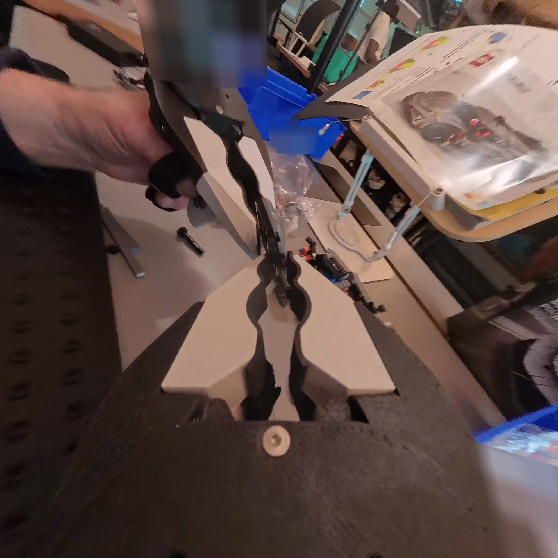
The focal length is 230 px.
Measured point to point, the grey beam @ (123, 241) and point (231, 159) are 14.9 centimeters apart.
Between the crumpled bag @ (293, 187) and the grey beam @ (123, 241), the more distant from the lens is the crumpled bag.
From the lens, the white stand @ (347, 232) is about 48.6 centimeters away.
In the real scene, the instruction booklet @ (452, 105) and the crumpled bag @ (293, 187) are separated by 25.6 centimeters, point to point.
The loose black pin @ (190, 240) sits 28.5 centimeters from the camera.
The instruction booklet @ (452, 105) sits 33.5 centimeters from the camera.
